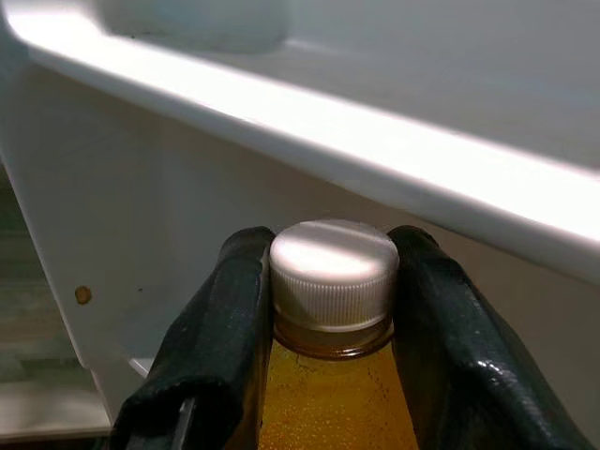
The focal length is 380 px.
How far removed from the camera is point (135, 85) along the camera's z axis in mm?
124

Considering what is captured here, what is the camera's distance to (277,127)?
3.49 inches

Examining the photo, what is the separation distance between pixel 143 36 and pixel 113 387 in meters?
0.25

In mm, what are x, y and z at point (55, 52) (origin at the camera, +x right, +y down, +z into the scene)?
(-98, -67, 149)

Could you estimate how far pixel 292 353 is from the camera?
0.08 meters

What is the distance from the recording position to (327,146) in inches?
3.14

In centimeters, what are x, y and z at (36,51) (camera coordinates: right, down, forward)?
(-10.9, -7.0, 15.3)

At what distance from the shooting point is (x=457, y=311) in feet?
0.20

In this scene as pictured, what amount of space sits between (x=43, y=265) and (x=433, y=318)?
0.735ft

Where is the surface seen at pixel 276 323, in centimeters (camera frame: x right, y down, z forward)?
(-0.5, 2.2, 7.9)

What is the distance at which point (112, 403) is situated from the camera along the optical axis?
11.53 inches

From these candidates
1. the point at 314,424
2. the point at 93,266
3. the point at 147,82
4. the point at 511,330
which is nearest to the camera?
the point at 511,330

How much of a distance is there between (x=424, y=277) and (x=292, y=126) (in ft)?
0.15

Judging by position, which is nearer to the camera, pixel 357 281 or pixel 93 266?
pixel 357 281

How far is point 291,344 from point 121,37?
6.28 inches

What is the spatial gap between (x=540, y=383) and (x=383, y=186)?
4.2cm

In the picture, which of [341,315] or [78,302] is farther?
[78,302]

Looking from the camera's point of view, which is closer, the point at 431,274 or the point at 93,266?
the point at 431,274

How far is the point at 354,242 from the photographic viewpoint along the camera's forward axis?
0.08 metres

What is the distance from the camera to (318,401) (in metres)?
0.08

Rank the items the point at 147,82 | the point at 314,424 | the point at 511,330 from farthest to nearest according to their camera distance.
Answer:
the point at 147,82 > the point at 314,424 > the point at 511,330

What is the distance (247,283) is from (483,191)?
46 mm

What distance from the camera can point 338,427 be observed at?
0.280ft
